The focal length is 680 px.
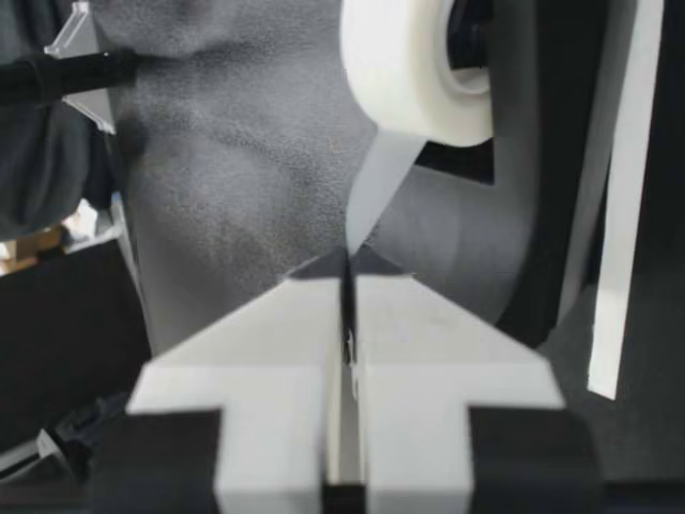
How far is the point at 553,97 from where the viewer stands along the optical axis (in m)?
0.151

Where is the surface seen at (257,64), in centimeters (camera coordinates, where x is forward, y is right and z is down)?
(28.0, -3.4, -8.3)

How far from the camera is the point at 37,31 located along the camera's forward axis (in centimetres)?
63.5

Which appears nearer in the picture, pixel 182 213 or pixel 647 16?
pixel 647 16

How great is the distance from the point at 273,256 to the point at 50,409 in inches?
62.35

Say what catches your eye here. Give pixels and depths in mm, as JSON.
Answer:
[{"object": "white roll", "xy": [412, 64], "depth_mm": 143}]

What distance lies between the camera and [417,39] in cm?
14.1

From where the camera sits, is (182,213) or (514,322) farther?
(182,213)

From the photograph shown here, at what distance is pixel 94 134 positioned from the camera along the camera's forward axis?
2.266ft

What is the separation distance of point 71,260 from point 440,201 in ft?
5.515

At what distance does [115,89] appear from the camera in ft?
1.248

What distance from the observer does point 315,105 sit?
26.2cm

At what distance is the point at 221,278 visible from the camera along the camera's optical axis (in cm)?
36.4

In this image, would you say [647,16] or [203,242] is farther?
[203,242]

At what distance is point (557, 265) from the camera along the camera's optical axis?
6.94 inches

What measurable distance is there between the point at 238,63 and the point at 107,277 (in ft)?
5.211

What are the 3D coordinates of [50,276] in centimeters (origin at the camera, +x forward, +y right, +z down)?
(168.9, -71.5, 2.4)

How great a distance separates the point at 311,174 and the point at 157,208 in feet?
0.479
